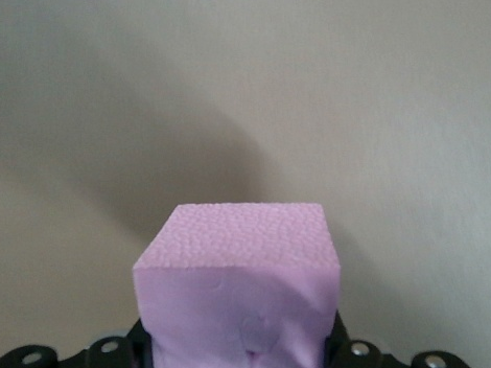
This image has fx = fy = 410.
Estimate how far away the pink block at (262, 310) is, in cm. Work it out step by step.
True size ≈ 5.7 cm
Endpoints: (139, 310), (334, 310)
Size in the image = 334 - 139 = 195 px
Distance = focal length · true size / size in the image = 410 · 5.7 / 195 = 12.0 cm
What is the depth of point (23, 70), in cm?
22.0
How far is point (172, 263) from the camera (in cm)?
11.5
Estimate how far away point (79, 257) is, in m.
0.242
